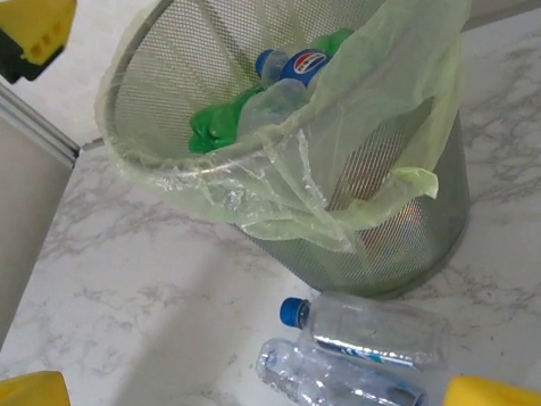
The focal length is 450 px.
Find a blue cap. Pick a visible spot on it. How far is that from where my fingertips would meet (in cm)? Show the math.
Where the fingertips would meet: pixel (256, 398), depth ≈ 9.3 cm
Blue cap: pixel (294, 309), depth ≈ 45.6 cm
Ahead = object depth - fingertip depth = 45.6 - 9.3 = 36.3 cm
Right of the fingertips ≈ 4.2 cm
Down from the fingertips ≈ 5.0 cm
Total distance = √(ahead² + right² + down²) = √(36.3² + 4.2² + 5.0²) = 36.9 cm
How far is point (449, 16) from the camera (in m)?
0.232
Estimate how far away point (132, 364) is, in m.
0.583
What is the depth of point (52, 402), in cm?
8.8
